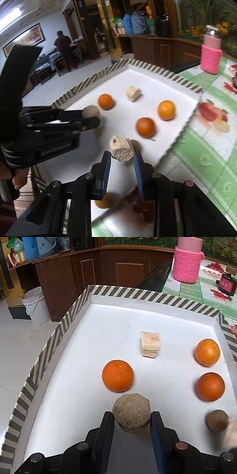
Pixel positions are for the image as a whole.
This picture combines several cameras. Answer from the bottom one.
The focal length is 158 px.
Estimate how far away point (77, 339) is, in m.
0.190
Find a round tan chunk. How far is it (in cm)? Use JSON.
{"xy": [131, 413], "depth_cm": 11.2}
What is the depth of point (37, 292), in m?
1.312
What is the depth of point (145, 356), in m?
0.184
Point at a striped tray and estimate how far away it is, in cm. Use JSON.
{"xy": [42, 359], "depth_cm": 13.0}
